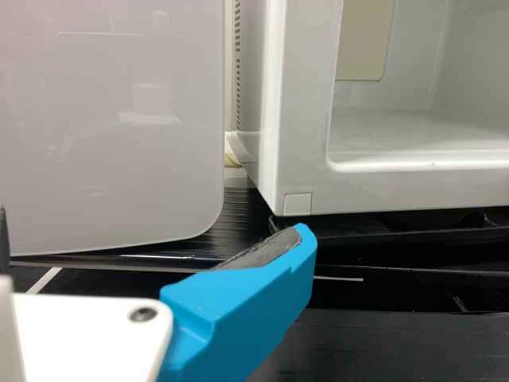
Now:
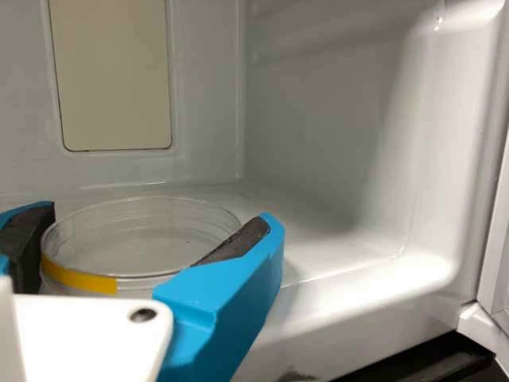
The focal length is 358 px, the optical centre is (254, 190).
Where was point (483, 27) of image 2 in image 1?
out of view
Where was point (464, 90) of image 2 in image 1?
out of view
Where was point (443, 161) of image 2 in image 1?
out of view
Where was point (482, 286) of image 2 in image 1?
out of view
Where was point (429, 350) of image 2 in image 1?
out of view
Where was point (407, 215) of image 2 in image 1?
out of view
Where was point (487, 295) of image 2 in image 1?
out of view
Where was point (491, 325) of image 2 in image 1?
out of view
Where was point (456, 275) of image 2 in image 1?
out of view
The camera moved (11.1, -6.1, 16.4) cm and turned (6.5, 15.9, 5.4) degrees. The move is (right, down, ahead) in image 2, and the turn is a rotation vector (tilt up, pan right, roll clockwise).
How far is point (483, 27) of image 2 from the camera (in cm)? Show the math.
Match in image 1: out of view, so can't triangulate
Estimated depth ≈ 16.5 cm
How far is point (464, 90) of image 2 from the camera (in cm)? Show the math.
Match in image 1: out of view, so can't triangulate
Estimated depth ≈ 17.6 cm
